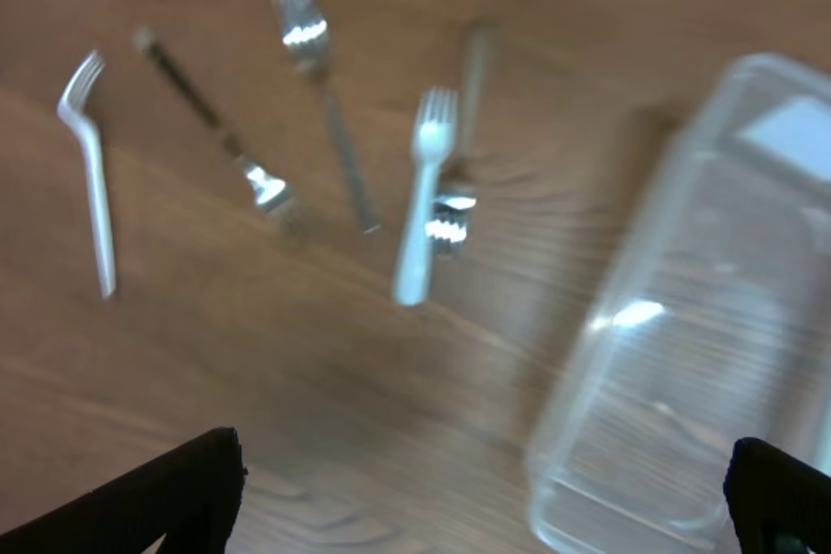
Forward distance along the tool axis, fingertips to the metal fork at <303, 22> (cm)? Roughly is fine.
35 centimetres
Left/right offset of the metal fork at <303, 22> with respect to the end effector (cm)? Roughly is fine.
left 14 centimetres
